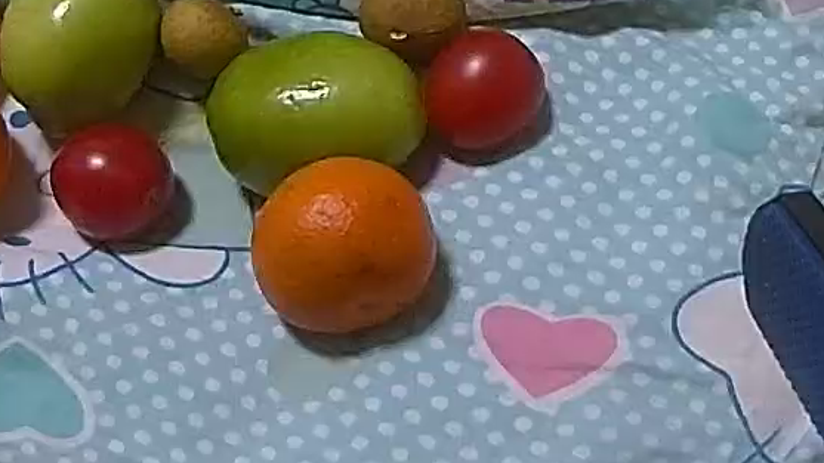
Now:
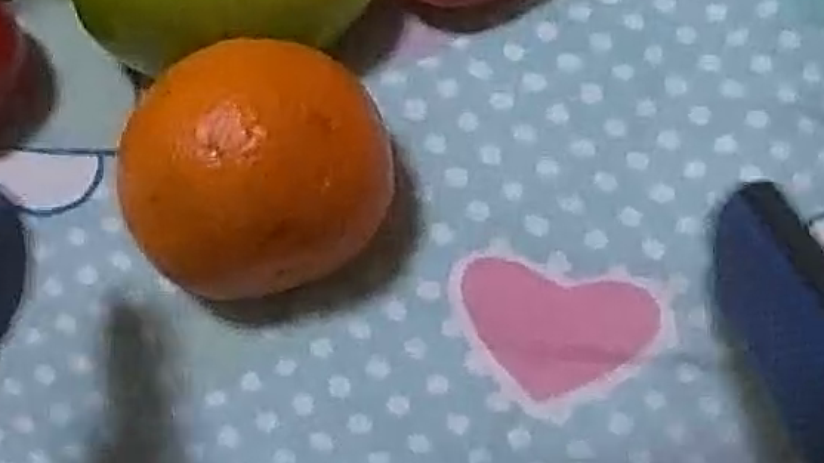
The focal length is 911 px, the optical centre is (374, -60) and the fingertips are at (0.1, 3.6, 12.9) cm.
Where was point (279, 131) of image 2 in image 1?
[366, 206]
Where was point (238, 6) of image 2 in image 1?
[332, 143]
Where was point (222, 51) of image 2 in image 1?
[325, 163]
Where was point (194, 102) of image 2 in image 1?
[309, 191]
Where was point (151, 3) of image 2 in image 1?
[271, 142]
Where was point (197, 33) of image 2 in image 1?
[304, 158]
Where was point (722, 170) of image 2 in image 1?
[659, 247]
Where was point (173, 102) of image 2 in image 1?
[294, 193]
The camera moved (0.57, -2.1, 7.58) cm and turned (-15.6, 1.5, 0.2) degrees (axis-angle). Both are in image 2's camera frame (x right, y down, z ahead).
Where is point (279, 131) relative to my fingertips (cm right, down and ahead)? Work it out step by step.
Same point in image 1: (366, 206)
Lens distortion: small
Without the rotation = (366, 206) rotated by (15.6, -1.5, -0.2) degrees = (343, -49)
Shift in y = -49 - 131 = -180 px
Pixels from centre = -49 - (-60) = 11 px
Depth = (focal length * move down - pixels from centre * move ahead) / shift = (911 * (-2.1) - 11 * 7.58) / (-180) = (-1913.1 - 83.38) / (-180) = -1996.48 / (-180) = 11.1 cm
Right of the camera = (x - centre x) * depth / focal length = (279 - 374) * 11.1 / 911 = -1.2 cm
Down from the camera = (y - centre y) * depth / focal length = (131 - (-60)) * 11.1 / 911 = 2.3 cm
Offset = (right, down, depth) - fingertips = (-1.2, 2.3, 11.1) - (0.1, 3.6, 12.9) = (-1.3, -1.3, -1.8) cm
Is that point where the fingertips would close? maybe
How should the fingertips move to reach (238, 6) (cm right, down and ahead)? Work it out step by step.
Same point in image 1: (332, 143)
Lens distortion: small
Without the rotation = (332, 143) rotated by (15.6, -1.5, -0.2) degrees = (309, -108)
Shift in y = -108 - 6 = -114 px
Pixels from centre = -108 - (-60) = -48 px
Depth = (focal length * move down - pixels from centre * move ahead) / shift = (911 * (-2.1) - (-48) * 7.58) / (-114) = (-1913.1 - (-363.84)) / (-114) = -1549.26 / (-114) = 13.6 cm
Right of the camera = (x - centre x) * depth / focal length = (238 - 374) * 13.6 / 911 = -2.0 cm
Down from the camera = (y - centre y) * depth / focal length = (6 - (-60)) * 13.6 / 911 = 1.0 cm
Offset = (right, down, depth) - fingertips = (-2.0, 1.0, 13.6) - (0.1, 3.6, 12.9) = (-2.1, -2.6, 0.7) cm
Is that point where the fingertips would close? no
